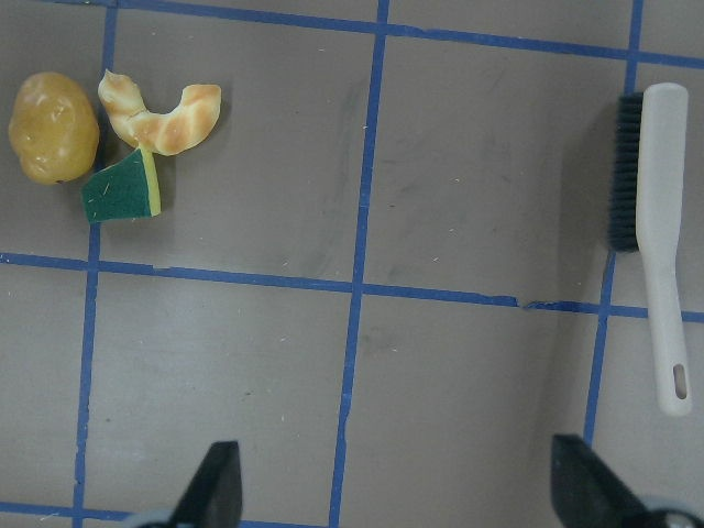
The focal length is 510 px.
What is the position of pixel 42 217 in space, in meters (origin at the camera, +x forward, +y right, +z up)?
(0.466, -0.285, 0.044)

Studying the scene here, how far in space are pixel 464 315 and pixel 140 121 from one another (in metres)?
0.337

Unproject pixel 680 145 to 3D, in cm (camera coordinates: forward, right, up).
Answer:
(44.2, 28.4, 10.4)

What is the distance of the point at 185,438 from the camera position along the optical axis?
48.2 centimetres

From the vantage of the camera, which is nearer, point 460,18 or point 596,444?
point 460,18

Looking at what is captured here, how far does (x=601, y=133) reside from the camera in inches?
18.72

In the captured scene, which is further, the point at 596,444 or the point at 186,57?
the point at 596,444

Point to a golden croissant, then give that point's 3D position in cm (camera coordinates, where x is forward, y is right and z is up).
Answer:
(167,135), at (43.9, -16.0, 11.2)

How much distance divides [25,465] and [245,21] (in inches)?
18.15

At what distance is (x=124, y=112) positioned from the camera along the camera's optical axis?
437mm

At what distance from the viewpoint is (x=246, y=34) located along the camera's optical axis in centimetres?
45.9

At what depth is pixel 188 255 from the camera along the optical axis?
0.471 m

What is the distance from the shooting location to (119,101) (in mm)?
435

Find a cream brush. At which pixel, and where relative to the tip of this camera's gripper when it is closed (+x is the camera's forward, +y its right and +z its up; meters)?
(661,220), offset (0.273, 0.250, 0.096)

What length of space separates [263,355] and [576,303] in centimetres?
30.1

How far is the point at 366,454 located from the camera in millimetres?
488

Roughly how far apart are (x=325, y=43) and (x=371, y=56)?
0.043m

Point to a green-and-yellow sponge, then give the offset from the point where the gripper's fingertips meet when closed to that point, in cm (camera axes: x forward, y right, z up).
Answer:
(123, 189), offset (27.6, -20.9, 12.3)

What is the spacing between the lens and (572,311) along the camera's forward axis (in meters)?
0.486
